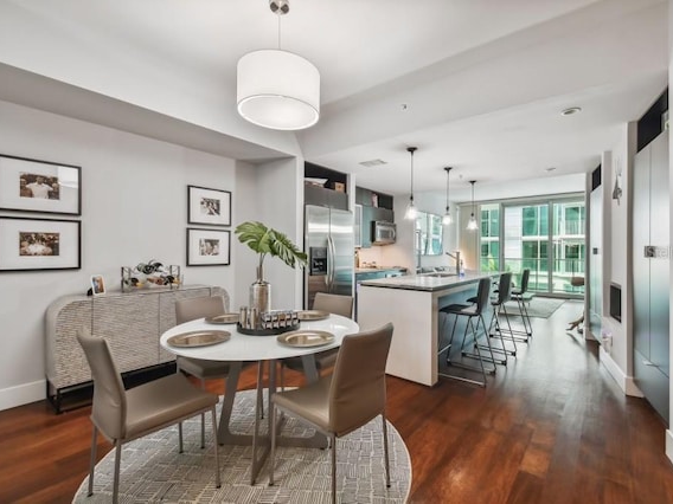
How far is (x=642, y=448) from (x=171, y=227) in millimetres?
4354

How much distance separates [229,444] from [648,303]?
3183 mm

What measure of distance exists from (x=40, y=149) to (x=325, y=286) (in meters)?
3.17

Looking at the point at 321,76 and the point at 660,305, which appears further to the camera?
the point at 321,76

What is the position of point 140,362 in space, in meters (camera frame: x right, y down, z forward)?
(-1.76, 0.99, 3.02)

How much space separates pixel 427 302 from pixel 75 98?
333 centimetres

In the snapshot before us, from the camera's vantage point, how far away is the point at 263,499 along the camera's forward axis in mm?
1707

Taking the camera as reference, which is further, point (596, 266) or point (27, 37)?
point (596, 266)

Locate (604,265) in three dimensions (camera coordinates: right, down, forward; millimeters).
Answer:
(3145, 160, 3928)

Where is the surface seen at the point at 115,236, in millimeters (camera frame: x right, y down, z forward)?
(-2150, -155, 3281)

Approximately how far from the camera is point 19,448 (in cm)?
215

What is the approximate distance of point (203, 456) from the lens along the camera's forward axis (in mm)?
2075

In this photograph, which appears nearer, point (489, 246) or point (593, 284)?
point (593, 284)

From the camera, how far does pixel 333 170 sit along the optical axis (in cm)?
497

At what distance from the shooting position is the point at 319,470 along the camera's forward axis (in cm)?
193

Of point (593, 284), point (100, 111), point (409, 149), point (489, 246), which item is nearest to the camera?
point (100, 111)

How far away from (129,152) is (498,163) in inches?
170

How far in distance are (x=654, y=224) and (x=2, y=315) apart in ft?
16.3

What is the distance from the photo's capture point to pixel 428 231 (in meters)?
7.68

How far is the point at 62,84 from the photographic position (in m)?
2.35

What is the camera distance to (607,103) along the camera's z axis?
2.60 meters

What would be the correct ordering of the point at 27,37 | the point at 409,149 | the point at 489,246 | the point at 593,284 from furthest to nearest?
the point at 489,246
the point at 593,284
the point at 409,149
the point at 27,37

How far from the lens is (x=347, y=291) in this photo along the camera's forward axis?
486cm
